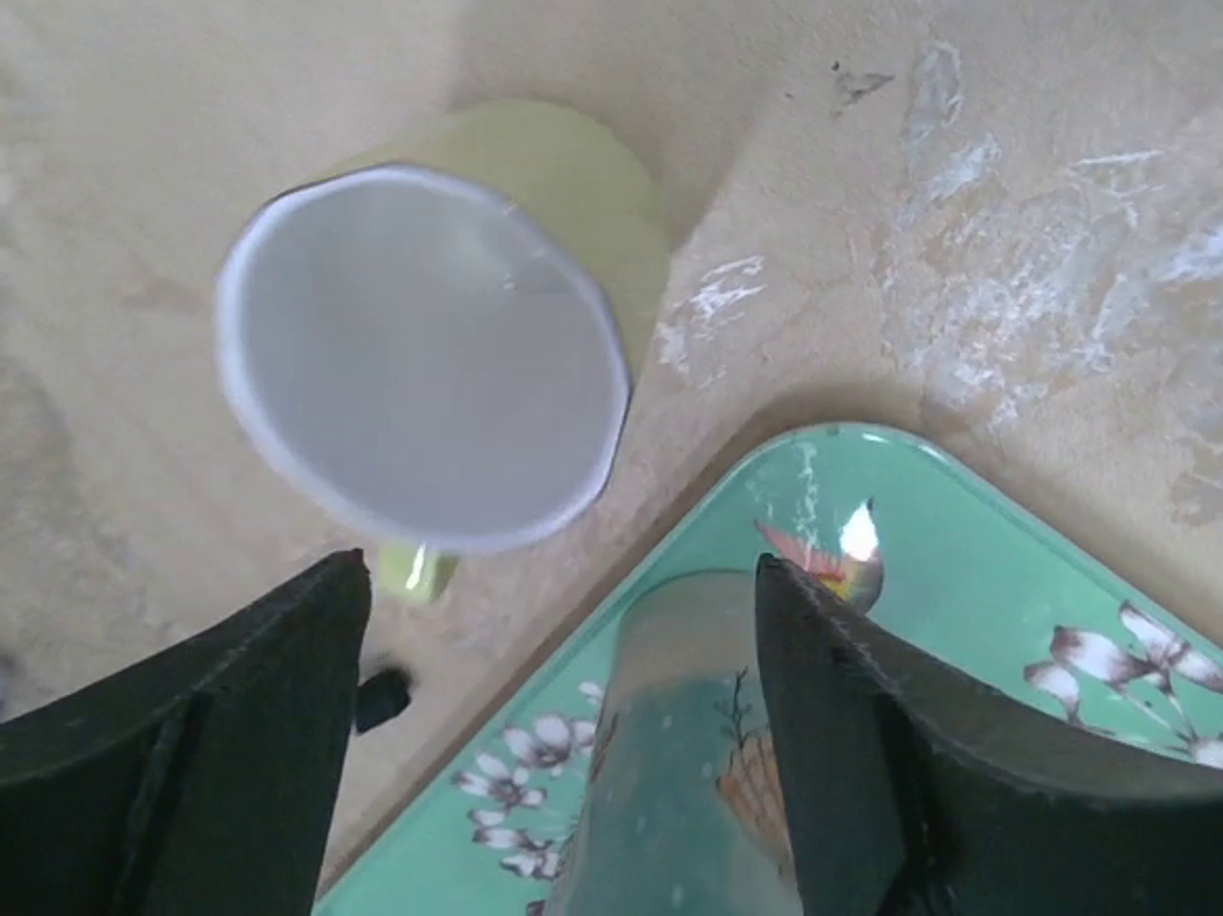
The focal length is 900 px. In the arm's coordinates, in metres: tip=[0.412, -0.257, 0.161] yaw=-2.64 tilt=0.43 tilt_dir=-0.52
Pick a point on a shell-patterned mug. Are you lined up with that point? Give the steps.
Shell-patterned mug: at (681, 748)
Where the gripper would land: (606, 472)
Error right in the image ~ 0.016 m
Error up in the image ~ -0.108 m
Image right, in the arm's axes = (cos(yaw), sin(yaw)) = (cos(-2.64), sin(-2.64)) = (-0.877, -0.481)
Image up, in the arm's axes = (-sin(yaw), cos(yaw)) = (0.481, -0.877)
Move = error right * image right + error up * image up = 0.016 * (-0.877, -0.481) + (-0.108) * (0.481, -0.877) = (-0.066, 0.087) m
Target = tip + move = (0.412, -0.257) + (-0.066, 0.087) = (0.346, -0.170) m
Length of the move = sqrt((-0.066)**2 + 0.087**2) = 0.109 m
Lined up (within 0.02 m)? 0.109 >= 0.02, so no
